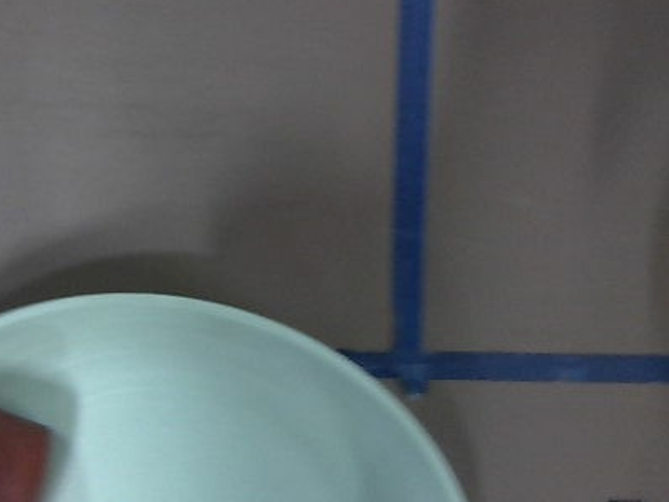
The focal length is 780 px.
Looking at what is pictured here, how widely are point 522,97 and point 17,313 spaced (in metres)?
0.16

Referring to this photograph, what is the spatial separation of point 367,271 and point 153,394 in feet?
0.26

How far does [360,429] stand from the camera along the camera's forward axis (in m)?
0.24

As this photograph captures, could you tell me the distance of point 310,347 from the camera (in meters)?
0.22

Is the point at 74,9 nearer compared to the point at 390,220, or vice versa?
the point at 74,9

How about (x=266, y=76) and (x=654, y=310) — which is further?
(x=654, y=310)

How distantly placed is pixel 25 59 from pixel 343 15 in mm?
92

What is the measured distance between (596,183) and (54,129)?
163 millimetres

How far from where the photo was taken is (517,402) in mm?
257

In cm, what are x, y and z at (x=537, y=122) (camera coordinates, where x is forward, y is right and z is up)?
(23.4, 6.0, 3.8)

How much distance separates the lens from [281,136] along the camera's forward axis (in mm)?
229

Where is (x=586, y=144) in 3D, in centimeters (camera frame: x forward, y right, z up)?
(23.7, 7.6, 3.2)

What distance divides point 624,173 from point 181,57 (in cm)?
13.7

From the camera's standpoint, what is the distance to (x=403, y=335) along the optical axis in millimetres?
248

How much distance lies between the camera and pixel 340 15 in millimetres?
222

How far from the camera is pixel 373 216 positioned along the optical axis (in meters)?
0.24

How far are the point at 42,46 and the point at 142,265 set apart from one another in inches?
2.75

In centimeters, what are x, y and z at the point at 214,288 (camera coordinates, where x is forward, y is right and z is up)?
(24.0, -3.7, -1.2)

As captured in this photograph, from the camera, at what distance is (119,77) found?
222mm

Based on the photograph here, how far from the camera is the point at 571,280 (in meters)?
0.25
